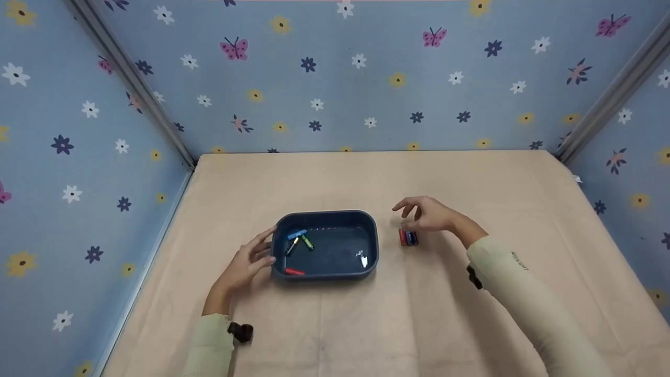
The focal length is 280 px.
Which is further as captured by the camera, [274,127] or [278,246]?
[274,127]

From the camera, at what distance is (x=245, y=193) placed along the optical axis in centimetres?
80.0

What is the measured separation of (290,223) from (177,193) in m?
0.42

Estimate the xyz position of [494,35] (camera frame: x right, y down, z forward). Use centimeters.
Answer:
(34.2, -35.4, 62.3)

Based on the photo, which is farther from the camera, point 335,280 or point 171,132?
point 171,132

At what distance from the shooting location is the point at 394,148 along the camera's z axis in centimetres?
86.9

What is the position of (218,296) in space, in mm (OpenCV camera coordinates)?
(-245, 206, 543)

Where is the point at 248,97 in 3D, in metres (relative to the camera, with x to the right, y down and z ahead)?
(-0.258, -0.261, 0.756)

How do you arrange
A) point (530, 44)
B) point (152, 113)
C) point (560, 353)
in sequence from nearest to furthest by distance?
point (560, 353), point (530, 44), point (152, 113)

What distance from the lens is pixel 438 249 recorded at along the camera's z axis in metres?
0.68

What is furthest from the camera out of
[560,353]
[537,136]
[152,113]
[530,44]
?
[537,136]

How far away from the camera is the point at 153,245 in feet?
2.52

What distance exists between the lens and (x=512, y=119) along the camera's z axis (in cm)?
79.0

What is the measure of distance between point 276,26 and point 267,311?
63.4 centimetres

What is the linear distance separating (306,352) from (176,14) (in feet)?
2.51

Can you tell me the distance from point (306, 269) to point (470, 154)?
0.62 m

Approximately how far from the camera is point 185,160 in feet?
2.96

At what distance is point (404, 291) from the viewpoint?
2.031 feet

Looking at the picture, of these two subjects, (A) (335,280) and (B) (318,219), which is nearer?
(A) (335,280)

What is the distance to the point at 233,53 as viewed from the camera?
2.168ft

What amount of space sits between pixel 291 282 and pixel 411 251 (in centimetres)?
29.9

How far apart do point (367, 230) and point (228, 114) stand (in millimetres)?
518

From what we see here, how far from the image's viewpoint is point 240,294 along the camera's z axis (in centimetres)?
63.4
